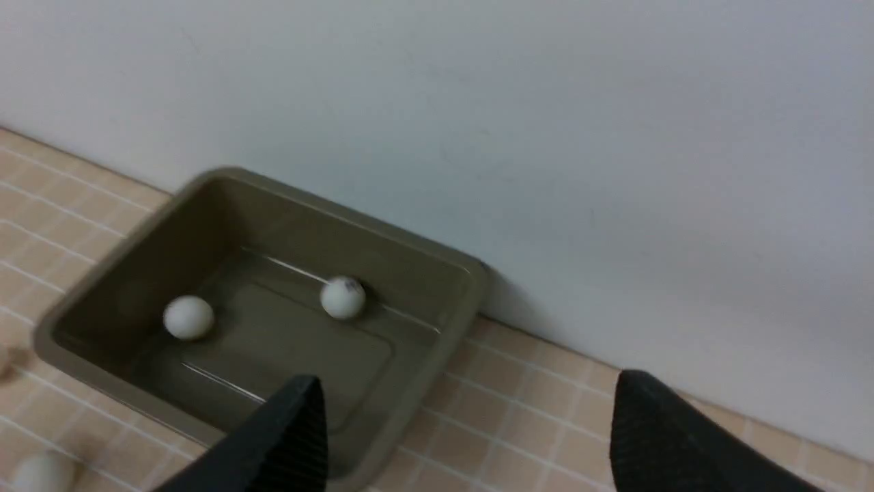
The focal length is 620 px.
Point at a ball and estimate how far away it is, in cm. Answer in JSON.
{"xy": [186, 313], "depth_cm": 54.9}
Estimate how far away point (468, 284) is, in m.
0.515
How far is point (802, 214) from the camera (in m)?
0.360
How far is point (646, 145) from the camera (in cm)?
36.8
